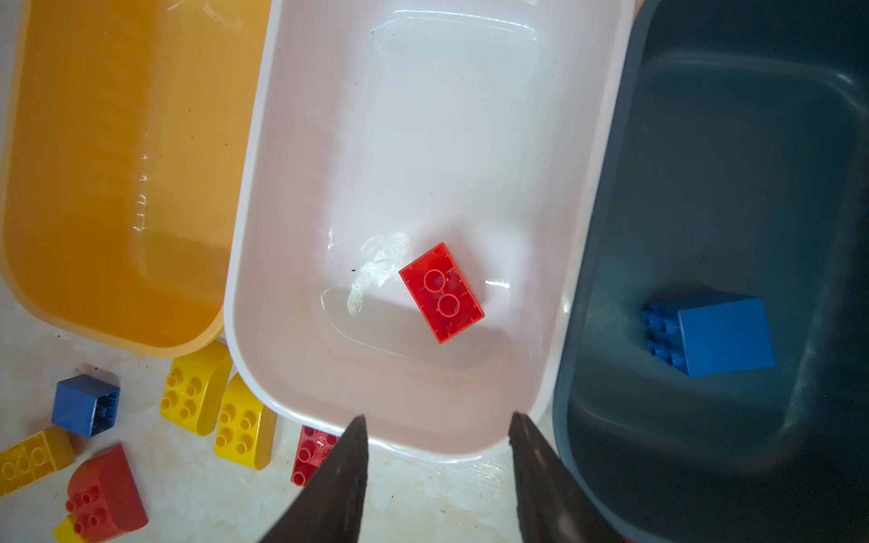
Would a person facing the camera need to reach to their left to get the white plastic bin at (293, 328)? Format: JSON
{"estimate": "no"}

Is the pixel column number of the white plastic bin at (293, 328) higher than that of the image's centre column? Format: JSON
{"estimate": "no"}

